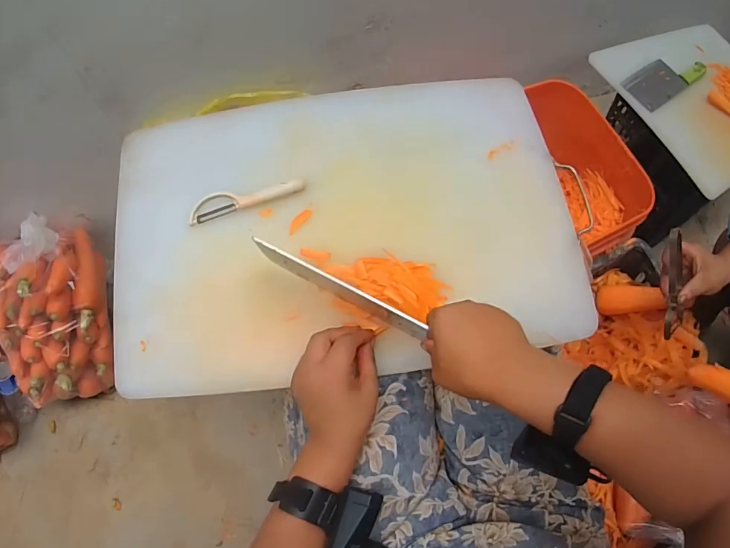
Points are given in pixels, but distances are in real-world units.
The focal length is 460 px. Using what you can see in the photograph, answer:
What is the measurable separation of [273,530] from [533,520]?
10.23 inches

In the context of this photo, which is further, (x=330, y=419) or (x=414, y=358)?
(x=414, y=358)

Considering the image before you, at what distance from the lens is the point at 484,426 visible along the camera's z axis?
462 millimetres

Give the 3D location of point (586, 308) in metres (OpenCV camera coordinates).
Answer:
(0.258, 0.038, 0.485)

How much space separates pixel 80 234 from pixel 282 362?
0.60m

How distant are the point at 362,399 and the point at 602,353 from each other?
1.519ft

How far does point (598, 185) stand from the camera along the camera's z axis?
0.77 m

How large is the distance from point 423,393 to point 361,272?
0.15 metres

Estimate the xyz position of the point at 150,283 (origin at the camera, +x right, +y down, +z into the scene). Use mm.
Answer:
(-243, 11, 481)

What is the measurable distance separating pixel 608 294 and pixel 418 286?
40.4 cm

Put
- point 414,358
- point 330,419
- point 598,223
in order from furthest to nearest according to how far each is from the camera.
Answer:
point 598,223
point 414,358
point 330,419

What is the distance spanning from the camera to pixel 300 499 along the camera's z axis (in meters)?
0.37

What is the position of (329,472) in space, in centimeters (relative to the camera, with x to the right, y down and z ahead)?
(-2.9, 18.2, 39.2)

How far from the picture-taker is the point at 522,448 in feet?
1.10

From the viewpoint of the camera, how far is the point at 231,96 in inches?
28.47

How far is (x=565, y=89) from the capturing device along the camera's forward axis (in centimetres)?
75.2

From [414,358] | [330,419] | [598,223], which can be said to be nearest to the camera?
[330,419]

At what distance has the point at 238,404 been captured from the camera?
2.822ft

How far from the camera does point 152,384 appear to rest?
452 mm

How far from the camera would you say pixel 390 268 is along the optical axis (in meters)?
0.48

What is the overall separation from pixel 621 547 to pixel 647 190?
57.3cm
